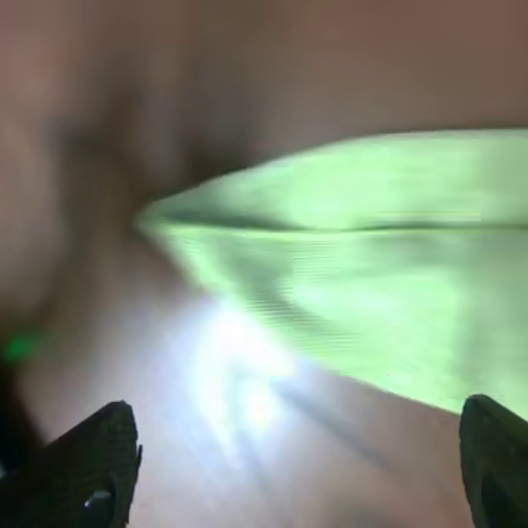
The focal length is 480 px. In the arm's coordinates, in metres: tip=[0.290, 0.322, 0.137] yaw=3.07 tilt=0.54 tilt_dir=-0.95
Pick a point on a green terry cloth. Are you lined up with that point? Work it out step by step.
Green terry cloth: pixel (522, 266)
Going straight down, the gripper lands at: (398, 328)
Error right in the image: about 0.055 m
Error up in the image: about 0.031 m
Image right, in the arm's axes = (cos(yaw), sin(yaw)) = (cos(3.07), sin(3.07)) = (-0.997, 0.072)
Image up, in the arm's axes = (-sin(yaw), cos(yaw)) = (-0.072, -0.997)
Move = error right * image right + error up * image up = 0.055 * (-0.997, 0.072) + 0.031 * (-0.072, -0.997) = (-0.057, -0.027) m
Target = tip + move = (0.290, 0.322) + (-0.057, -0.027) = (0.233, 0.295) m
Length of the move = sqrt((-0.057)^2 + (-0.027)^2) = 0.063 m
Lined up (within 0.02 m)? 0.063 >= 0.02, so no
